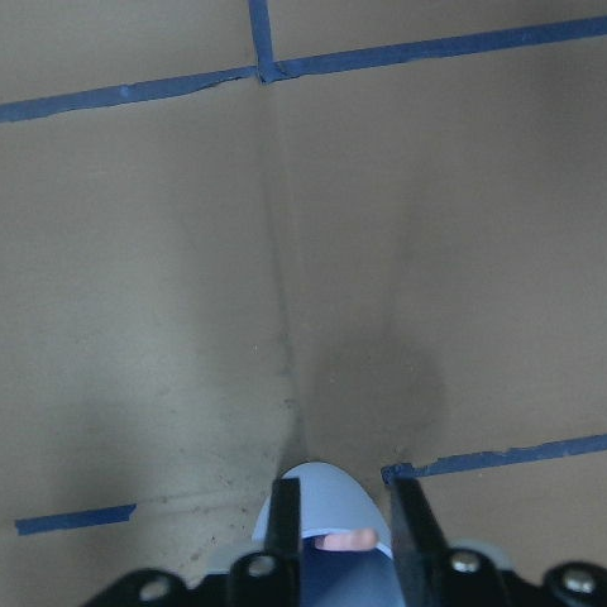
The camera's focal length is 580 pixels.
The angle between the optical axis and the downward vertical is 7°.
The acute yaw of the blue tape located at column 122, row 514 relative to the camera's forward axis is 85°.
